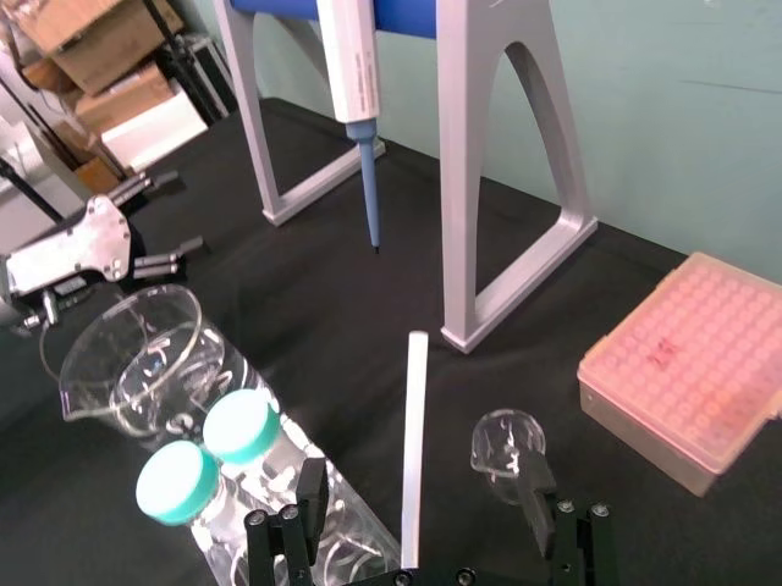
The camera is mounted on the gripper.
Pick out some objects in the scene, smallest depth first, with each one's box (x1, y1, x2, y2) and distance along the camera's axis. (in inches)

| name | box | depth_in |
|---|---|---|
| white plastic stick | [401, 331, 429, 568] | 6.6 |
| clear bottle with teal cap | [136, 441, 255, 586] | 8.3 |
| clear bottle with teal cap | [203, 389, 400, 586] | 8.6 |
| gray pipette stand | [214, 0, 597, 353] | 8.9 |
| pink pipette tip box | [578, 253, 782, 496] | 9.9 |
| white and blue pipette | [316, 0, 380, 253] | 10.3 |
| small glass beaker | [470, 409, 546, 505] | 11.1 |
| small glass beaker | [60, 284, 279, 449] | 12.6 |
| brown cardboard box | [53, 0, 183, 95] | 57.0 |
| brown cardboard box | [75, 63, 174, 134] | 57.8 |
| brown cardboard box | [76, 157, 120, 194] | 74.7 |

